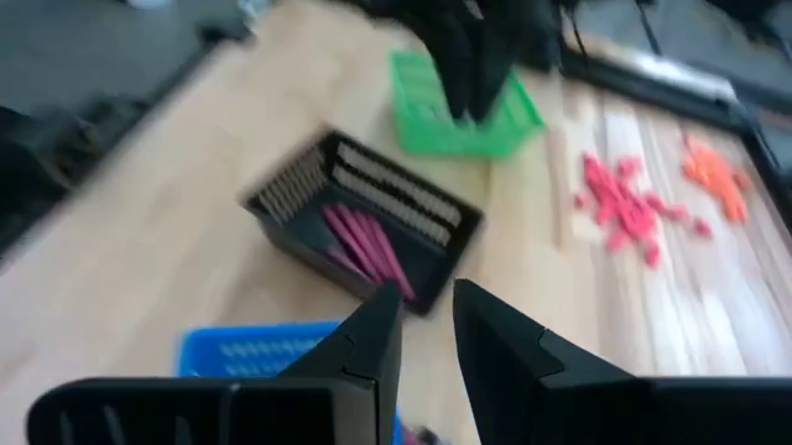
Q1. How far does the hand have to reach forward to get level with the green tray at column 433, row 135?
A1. 31.7 cm

